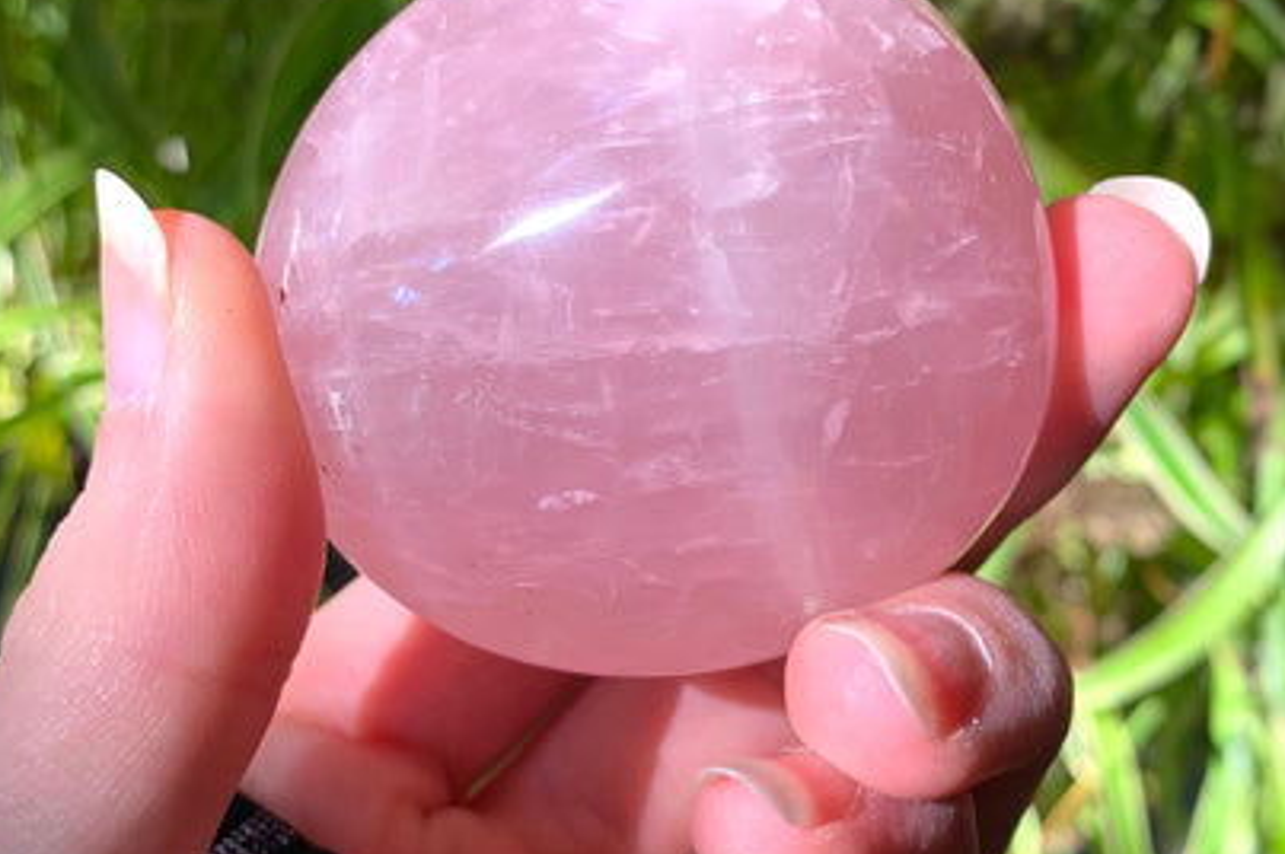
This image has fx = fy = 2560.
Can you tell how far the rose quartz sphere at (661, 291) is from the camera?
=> Close to 20.0 cm.
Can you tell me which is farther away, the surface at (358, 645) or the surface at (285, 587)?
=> The surface at (358, 645) is further.
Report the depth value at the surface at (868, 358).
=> Somewhere near 20.4 cm.
